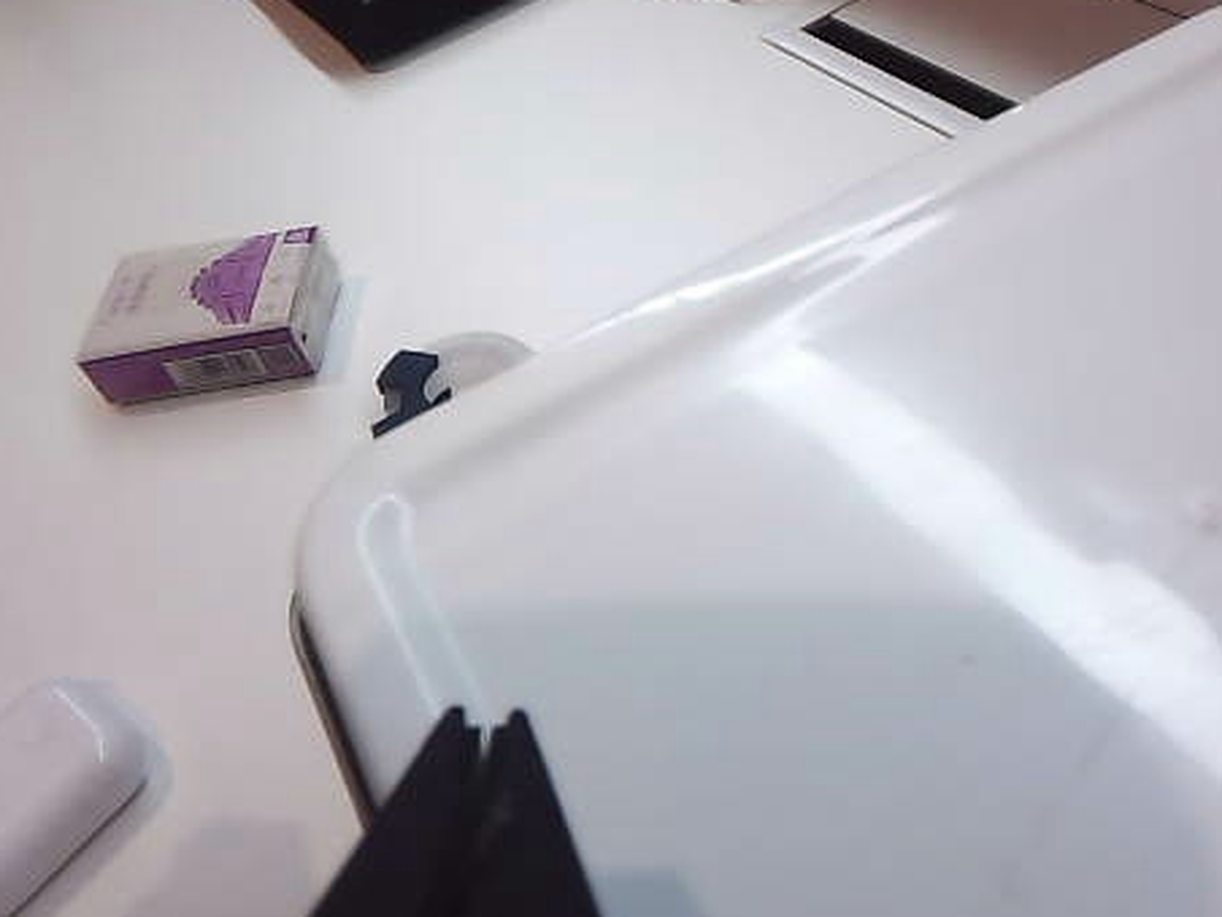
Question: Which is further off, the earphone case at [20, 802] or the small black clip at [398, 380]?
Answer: From the camera's viewpoint, the farther of the earphone case at [20, 802] and the small black clip at [398, 380] is the small black clip.

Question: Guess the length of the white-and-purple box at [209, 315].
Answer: The estimated length of the white-and-purple box at [209, 315] is 84 millimeters.

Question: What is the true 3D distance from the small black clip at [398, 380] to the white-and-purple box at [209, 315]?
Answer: Measured point to point, the small black clip at [398, 380] and the white-and-purple box at [209, 315] are 77 millimeters apart.

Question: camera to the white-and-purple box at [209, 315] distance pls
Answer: The picture puts the white-and-purple box at [209, 315] at a depth of 409 millimeters.

